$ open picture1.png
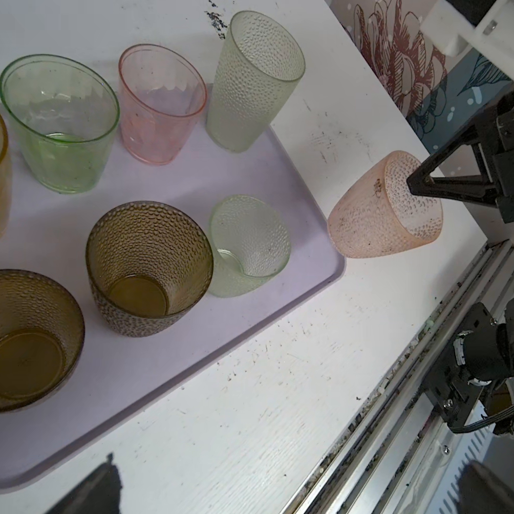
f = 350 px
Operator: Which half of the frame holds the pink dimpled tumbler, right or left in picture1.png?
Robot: left
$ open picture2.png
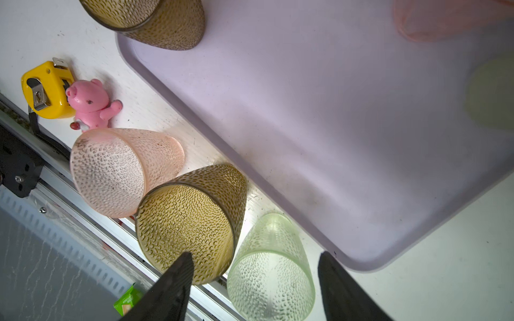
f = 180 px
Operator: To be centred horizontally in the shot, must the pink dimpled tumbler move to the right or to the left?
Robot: left
